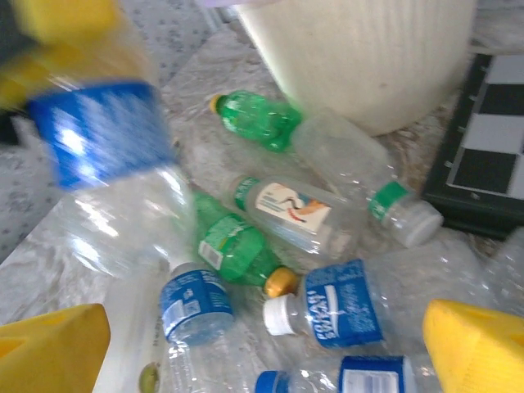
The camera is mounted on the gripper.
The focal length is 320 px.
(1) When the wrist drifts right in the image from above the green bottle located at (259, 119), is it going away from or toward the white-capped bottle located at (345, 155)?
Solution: Toward
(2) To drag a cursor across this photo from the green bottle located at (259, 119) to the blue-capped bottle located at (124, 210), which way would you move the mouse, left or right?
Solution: Left
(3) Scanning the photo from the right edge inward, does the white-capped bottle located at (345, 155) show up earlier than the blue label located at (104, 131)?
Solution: Yes
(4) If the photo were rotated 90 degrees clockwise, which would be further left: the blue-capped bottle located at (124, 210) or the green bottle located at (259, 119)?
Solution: The blue-capped bottle
